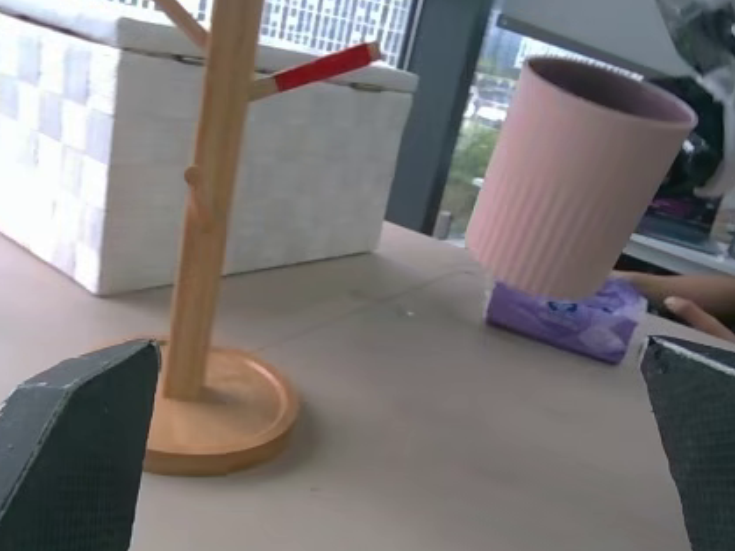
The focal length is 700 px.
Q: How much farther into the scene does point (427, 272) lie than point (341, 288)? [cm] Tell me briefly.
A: 11.3 cm.
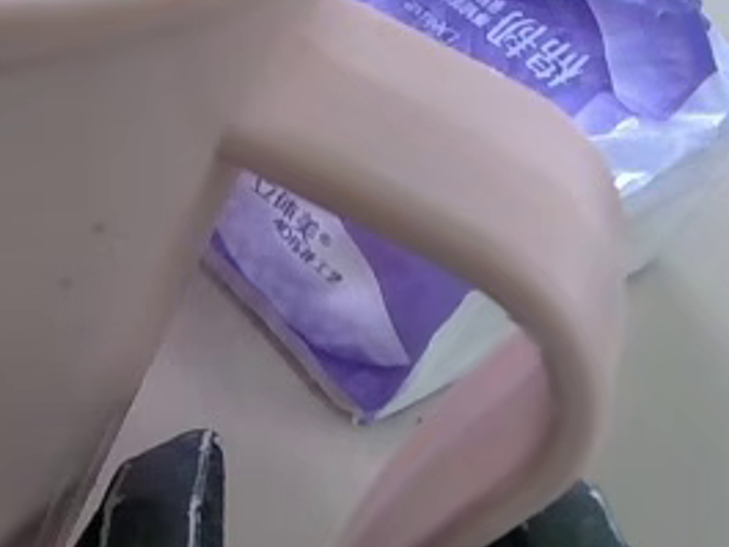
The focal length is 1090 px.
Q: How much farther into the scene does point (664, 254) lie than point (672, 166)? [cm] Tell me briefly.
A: 7.4 cm.
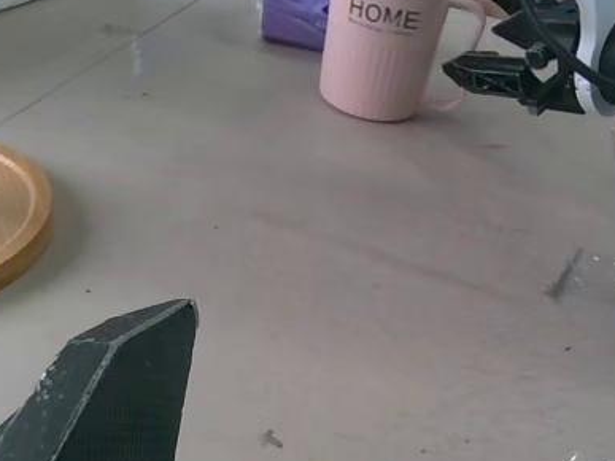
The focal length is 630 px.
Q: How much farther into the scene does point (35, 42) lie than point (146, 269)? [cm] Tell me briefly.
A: 18.4 cm.
